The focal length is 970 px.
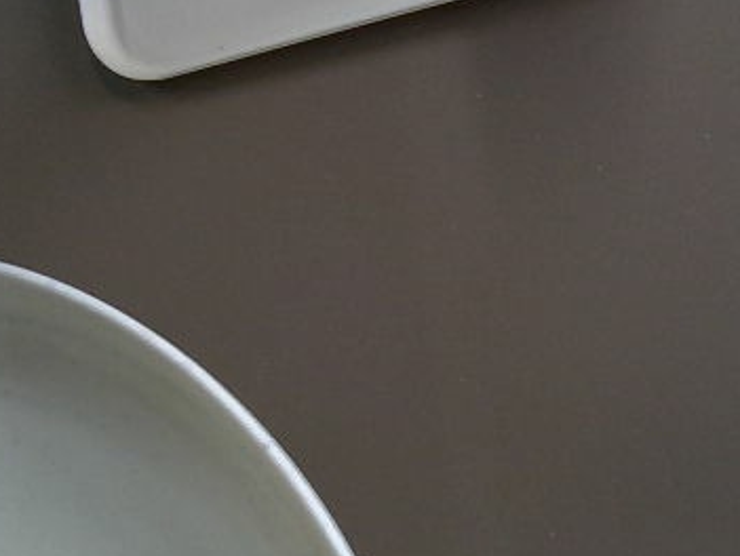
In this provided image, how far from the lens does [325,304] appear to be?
1.393 feet

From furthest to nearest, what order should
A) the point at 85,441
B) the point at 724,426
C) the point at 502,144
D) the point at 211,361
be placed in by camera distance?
the point at 211,361, the point at 502,144, the point at 724,426, the point at 85,441

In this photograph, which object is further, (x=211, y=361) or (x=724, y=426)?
(x=211, y=361)

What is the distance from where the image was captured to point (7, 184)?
47.0 centimetres

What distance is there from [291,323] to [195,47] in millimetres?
133

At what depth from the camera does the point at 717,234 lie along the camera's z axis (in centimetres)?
38.4

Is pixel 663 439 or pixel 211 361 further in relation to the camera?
pixel 211 361

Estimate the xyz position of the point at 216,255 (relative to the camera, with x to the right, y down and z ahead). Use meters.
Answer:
(-0.070, -0.010, 0.439)

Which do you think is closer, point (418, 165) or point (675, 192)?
point (675, 192)

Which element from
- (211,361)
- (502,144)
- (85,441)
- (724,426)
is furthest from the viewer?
(211,361)

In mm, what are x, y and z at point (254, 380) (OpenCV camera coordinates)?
(-52, 46, 432)

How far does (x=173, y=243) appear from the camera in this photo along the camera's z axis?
0.445 meters

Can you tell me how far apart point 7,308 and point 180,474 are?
0.152ft

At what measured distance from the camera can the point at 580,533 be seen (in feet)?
1.286

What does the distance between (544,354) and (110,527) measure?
244 mm

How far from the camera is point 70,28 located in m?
0.464

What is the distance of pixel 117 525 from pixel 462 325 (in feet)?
0.784

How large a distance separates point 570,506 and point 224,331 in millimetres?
168

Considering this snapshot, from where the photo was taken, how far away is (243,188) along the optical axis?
437 mm

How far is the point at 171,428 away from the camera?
0.183m

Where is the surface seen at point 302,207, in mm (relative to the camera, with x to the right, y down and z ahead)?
(-30, -31, 430)

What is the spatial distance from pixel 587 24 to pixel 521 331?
4.99 inches

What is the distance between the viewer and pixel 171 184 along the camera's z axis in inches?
17.59
